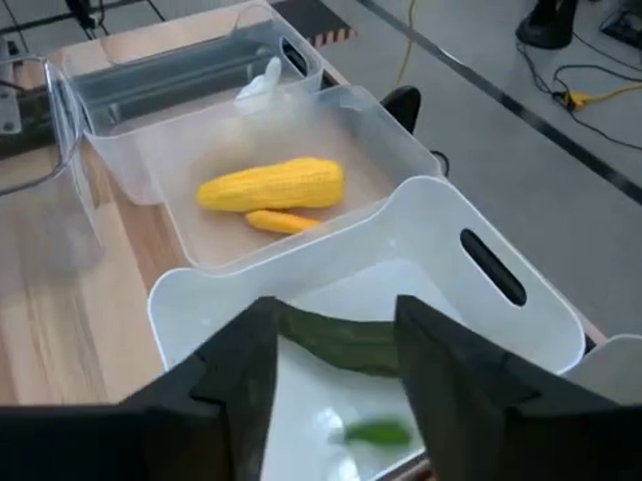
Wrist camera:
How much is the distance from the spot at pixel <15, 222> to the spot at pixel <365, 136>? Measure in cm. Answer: about 27.6 centimeters
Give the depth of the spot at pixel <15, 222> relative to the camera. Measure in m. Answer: about 0.269 meters
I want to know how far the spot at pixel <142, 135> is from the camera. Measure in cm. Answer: about 33.6 centimeters
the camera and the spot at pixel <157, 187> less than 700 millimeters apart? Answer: yes
